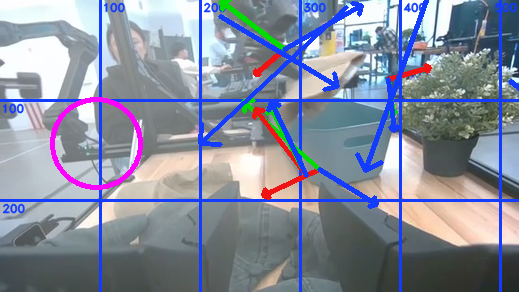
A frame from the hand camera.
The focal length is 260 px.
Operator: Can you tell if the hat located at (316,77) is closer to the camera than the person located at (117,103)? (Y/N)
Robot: Y
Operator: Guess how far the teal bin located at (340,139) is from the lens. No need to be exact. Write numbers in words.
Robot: forty-five centimetres
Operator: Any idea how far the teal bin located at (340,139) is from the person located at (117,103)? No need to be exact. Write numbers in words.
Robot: one hundred five centimetres
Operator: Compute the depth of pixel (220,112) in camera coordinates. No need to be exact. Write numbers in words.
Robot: one hundred seven centimetres
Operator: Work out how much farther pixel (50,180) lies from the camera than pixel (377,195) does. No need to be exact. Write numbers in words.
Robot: two hundred thirty-seven centimetres
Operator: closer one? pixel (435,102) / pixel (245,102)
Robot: pixel (435,102)
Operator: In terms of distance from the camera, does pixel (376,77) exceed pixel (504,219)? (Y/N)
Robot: Y
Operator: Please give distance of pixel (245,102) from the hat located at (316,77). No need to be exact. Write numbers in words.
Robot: sixty-six centimetres
